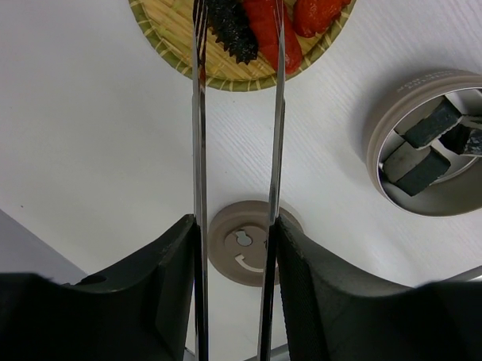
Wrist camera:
Question: which way to nudge the arm for the round woven plate at (163, 13), left or right
Return JSON.
Answer: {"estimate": "left"}

Question: tcp to the round woven plate at (163, 13) along the approach axis, how far
Report lengths in cm. Roughly is fine. Return JSON.
Answer: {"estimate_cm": 18}

